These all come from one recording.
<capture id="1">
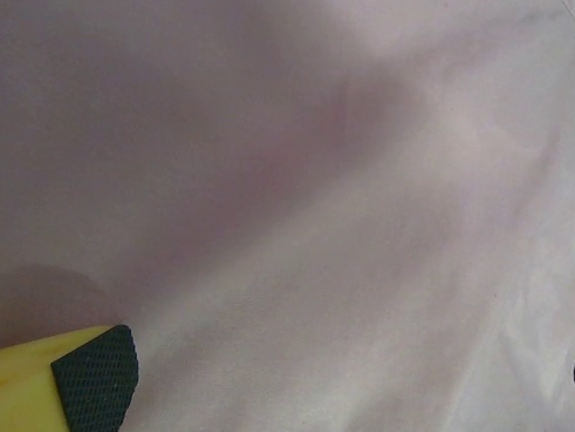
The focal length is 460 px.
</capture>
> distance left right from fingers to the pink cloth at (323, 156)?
Left: 0.4 inches
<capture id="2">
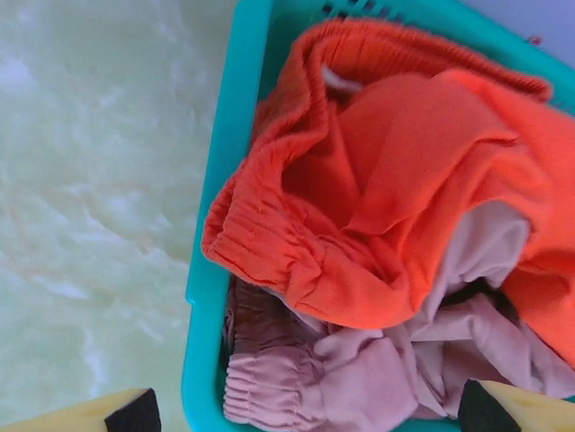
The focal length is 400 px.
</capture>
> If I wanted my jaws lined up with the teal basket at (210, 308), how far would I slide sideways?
Left: 1.6 inches
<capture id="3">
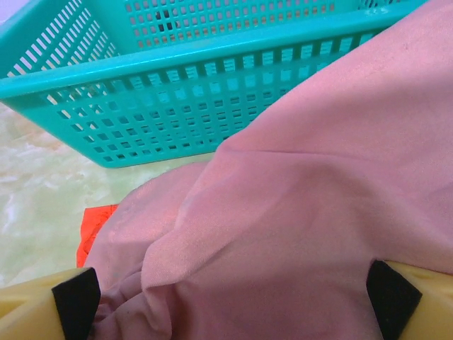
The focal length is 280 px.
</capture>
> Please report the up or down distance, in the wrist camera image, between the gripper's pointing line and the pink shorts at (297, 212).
Up: 0.8 inches
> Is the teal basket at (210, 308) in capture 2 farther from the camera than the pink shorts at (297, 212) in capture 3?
Yes
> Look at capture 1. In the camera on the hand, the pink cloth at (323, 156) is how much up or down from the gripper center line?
Up: 0.4 inches
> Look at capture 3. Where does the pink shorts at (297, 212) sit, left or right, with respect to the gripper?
Right
